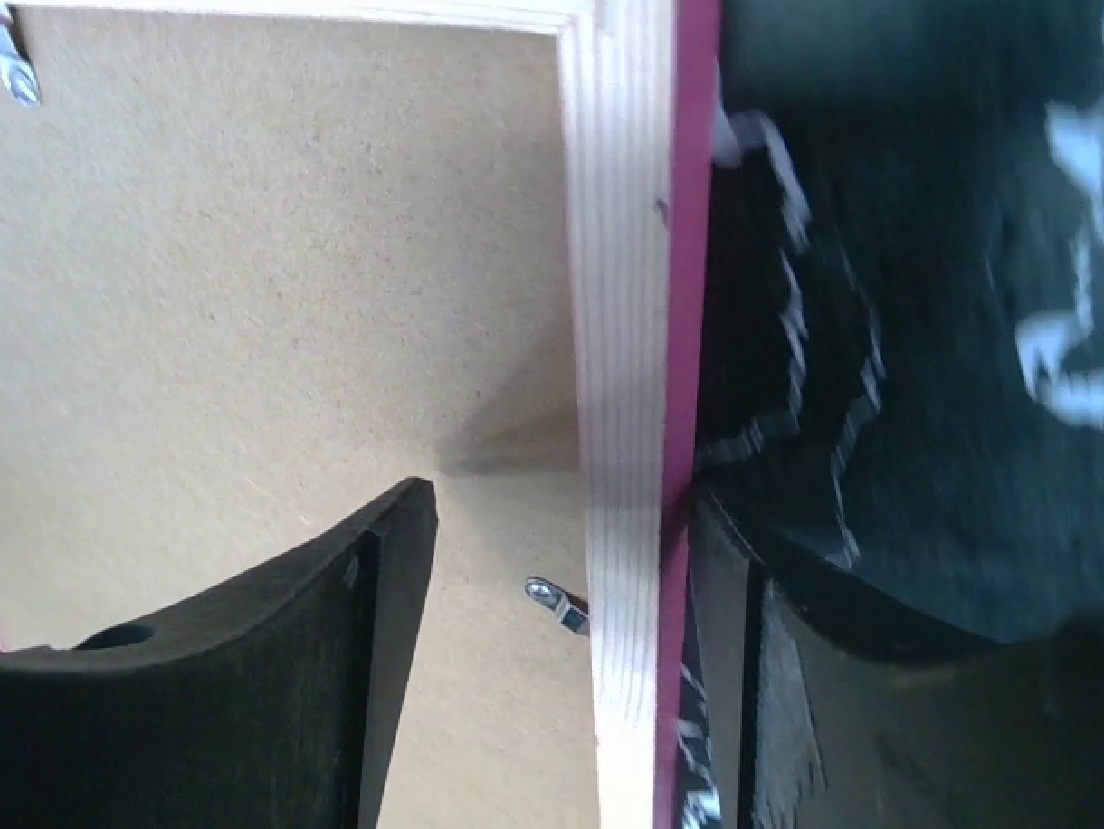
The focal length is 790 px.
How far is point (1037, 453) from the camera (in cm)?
12.0
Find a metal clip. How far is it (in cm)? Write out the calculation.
Pixel: (571, 610)
Opposite edges: (526, 584), (588, 622)
Size in pixels = sqrt((588 - 526)**2 + (622 - 584)**2) = 73 px
True size ~ 1.7 cm
Depth = focal length * true size / size in pixels = 790 * 1.7 / 73 = 18.4 cm
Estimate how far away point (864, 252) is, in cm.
11.3
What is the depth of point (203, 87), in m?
0.132
